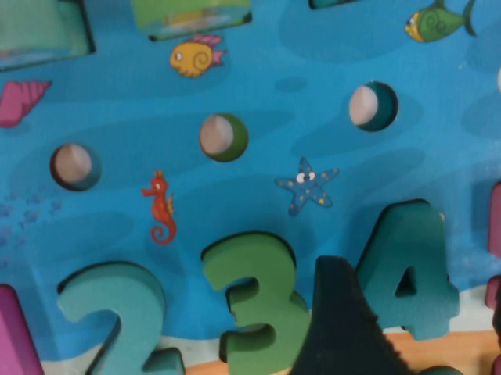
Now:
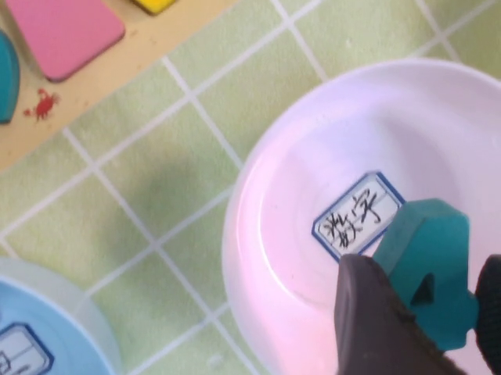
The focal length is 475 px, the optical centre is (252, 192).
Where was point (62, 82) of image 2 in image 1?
out of view
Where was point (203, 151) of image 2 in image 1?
out of view
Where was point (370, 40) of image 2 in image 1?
out of view
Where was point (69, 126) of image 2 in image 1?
out of view
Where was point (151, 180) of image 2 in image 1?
out of view
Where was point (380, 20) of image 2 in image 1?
out of view
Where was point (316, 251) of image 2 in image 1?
out of view
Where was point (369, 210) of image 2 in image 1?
out of view
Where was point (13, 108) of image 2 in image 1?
out of view
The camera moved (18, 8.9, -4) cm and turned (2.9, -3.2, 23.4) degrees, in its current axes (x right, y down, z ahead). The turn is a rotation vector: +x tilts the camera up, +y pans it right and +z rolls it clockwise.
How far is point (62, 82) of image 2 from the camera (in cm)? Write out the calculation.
Same point in image 1: out of view, so can't triangulate
Depth by eye ≈ 18.7 cm
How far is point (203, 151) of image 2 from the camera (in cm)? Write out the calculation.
Same point in image 1: out of view, so can't triangulate
Depth by eye ≈ 19.4 cm
